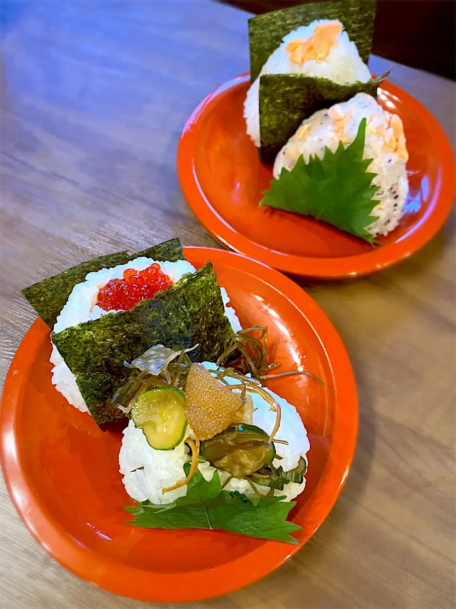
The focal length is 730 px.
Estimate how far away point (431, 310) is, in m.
0.42
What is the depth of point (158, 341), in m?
0.33
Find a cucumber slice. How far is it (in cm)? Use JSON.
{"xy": [161, 417], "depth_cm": 30.1}
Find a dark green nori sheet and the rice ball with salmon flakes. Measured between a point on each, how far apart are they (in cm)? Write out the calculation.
Dark green nori sheet: at (141, 333), depth ~ 32.5 cm
Rice ball with salmon flakes: at (374, 149), depth ~ 40.7 cm
Gap in the image plane ~ 15.6 cm
Depth gap = 40.7 - 32.5 = 8.2 cm
Distance = sqrt(gap in the image plane**2 + depth gap**2) = sqrt(15.6**2 + 8.2**2) = 17.6 cm
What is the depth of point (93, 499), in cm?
33.9
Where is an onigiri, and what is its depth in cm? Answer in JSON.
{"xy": [90, 312], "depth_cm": 33.5}
